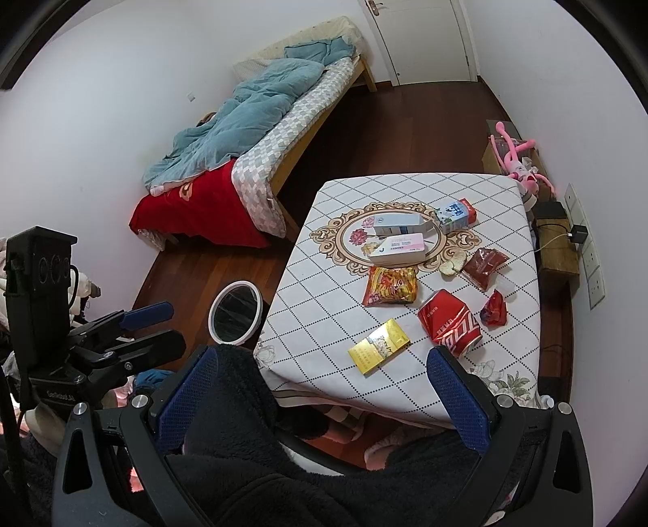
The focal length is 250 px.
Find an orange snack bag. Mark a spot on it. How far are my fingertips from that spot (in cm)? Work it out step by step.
Where the fingertips would meet: pixel (324, 345), depth ~ 12.9 cm
Orange snack bag: pixel (391, 285), depth ~ 44.6 cm
Ahead = object depth - fingertip depth = 44.6 - 12.9 = 31.7 cm
Right of the fingertips ~ 12.4 cm
Down from the fingertips ~ -1.8 cm
Distance = sqrt(ahead**2 + right**2 + down**2) = sqrt(31.7**2 + 12.4**2 + (-1.8)**2) = 34.1 cm
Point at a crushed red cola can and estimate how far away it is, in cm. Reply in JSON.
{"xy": [450, 322], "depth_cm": 34.7}
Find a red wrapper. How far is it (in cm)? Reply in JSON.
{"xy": [495, 310], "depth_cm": 33.2}
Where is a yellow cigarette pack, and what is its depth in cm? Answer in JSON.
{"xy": [378, 345], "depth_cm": 41.0}
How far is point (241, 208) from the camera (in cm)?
103.5
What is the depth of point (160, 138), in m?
1.657
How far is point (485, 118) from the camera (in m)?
1.245
